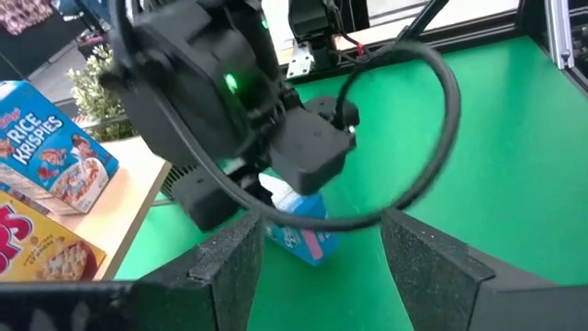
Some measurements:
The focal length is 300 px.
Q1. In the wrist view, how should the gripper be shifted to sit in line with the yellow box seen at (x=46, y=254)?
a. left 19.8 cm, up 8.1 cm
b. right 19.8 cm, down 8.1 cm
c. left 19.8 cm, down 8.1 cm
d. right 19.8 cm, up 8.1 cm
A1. c.

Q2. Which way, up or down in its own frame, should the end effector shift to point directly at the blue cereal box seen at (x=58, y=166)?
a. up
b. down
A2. b.

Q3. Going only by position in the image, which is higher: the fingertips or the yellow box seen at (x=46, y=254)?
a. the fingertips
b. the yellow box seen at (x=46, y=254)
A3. a.

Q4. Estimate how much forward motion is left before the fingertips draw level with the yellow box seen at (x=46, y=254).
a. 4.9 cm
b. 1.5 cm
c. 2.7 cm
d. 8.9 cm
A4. d.

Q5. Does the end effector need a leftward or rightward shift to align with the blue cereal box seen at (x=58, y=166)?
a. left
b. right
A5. a.

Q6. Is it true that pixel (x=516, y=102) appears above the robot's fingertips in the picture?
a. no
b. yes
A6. b.

